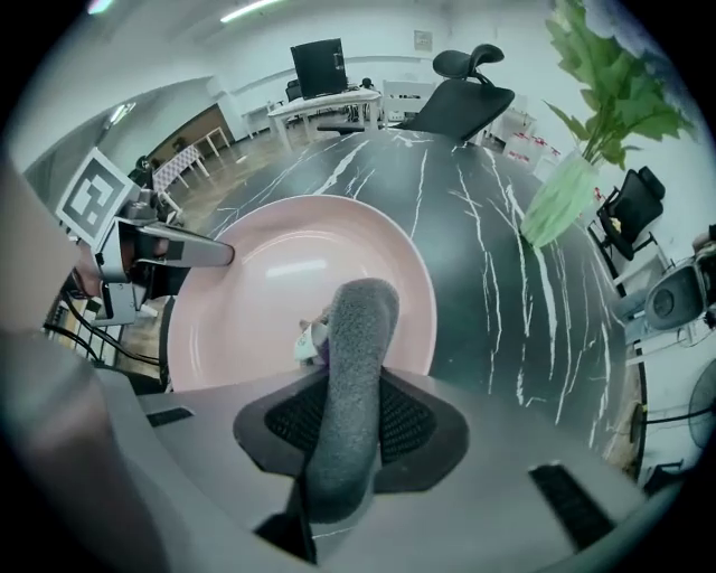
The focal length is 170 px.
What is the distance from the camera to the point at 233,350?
0.136 meters

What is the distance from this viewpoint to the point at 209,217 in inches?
10.02

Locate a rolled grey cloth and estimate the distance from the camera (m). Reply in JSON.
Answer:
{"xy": [355, 337], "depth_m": 0.094}

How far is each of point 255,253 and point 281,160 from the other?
29.5cm

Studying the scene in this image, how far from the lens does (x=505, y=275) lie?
15.0 centimetres

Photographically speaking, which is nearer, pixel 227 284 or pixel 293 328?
pixel 293 328

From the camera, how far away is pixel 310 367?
0.095 m

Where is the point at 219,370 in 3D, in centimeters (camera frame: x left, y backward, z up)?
(13.5, -12.6, -8.6)

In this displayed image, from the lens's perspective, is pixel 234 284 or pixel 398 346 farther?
pixel 234 284

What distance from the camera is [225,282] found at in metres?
0.169

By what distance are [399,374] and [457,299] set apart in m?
0.098

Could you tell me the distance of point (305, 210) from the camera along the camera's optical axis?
7.32 inches

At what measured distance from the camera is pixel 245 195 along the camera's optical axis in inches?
10.54

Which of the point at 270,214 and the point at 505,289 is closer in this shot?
the point at 505,289

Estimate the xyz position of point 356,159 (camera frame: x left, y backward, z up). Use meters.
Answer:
(0.004, -0.284, 0.240)

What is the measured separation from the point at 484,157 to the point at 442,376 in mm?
466

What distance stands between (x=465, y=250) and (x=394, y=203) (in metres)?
0.109

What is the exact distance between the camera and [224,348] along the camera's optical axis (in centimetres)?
13.7
